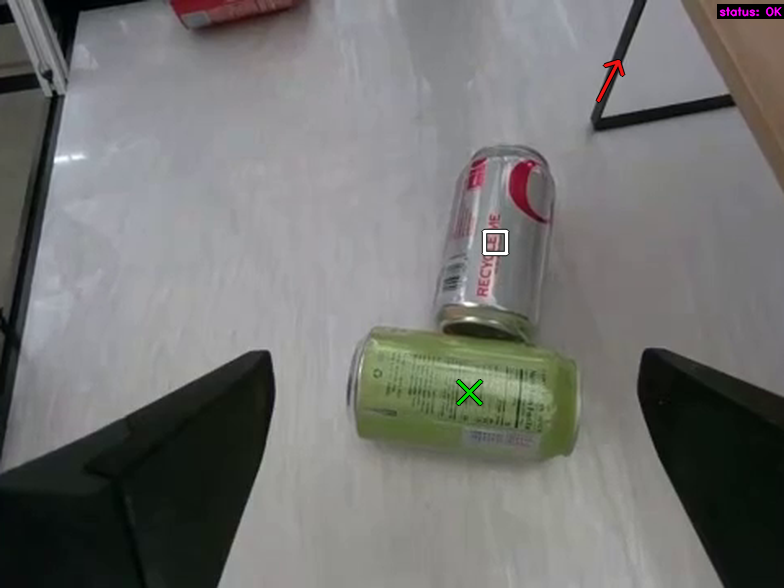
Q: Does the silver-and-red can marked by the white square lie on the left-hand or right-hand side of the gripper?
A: right
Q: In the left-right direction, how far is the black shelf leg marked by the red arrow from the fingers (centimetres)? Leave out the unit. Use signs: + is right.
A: 12.7
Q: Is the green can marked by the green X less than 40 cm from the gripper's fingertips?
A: Yep
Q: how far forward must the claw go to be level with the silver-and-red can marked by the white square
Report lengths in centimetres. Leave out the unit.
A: 20.1
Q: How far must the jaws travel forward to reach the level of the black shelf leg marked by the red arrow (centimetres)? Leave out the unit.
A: 28.5
